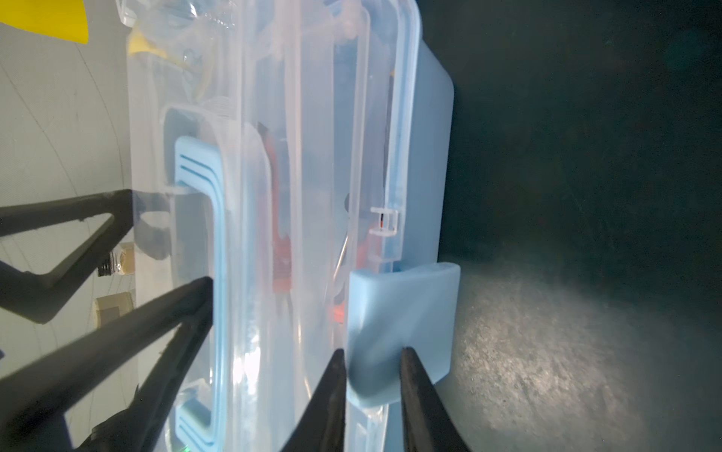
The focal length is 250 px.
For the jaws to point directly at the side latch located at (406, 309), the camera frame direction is up.
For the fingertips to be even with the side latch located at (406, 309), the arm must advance 0.3 inches.
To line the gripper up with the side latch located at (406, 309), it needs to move 0.6 inches to the right.
